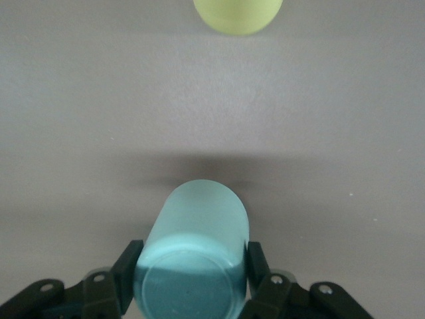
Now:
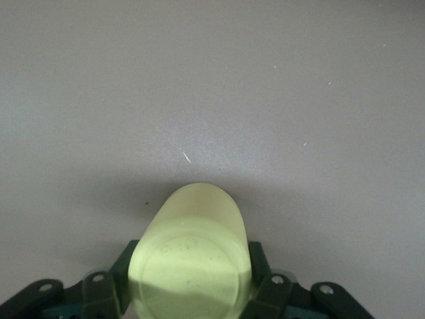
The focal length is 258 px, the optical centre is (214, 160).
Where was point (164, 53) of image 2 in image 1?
out of view
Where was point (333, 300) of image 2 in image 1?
on the gripper
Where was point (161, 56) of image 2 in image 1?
out of view
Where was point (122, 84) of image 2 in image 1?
out of view
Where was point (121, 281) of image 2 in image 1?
on the gripper
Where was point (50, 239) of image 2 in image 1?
[101, 15]
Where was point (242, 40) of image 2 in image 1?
out of view
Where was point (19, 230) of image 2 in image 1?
[73, 12]
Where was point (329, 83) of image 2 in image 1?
out of view
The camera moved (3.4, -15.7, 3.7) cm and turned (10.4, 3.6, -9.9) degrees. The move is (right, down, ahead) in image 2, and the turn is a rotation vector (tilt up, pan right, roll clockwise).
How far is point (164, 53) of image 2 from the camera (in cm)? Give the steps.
Match in image 1: out of view, so can't triangulate
Estimated depth ≈ 20.0 cm
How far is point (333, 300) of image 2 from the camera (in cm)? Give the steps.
Match in image 1: it moves with the camera, so can't triangulate
Estimated depth ≈ 9.8 cm
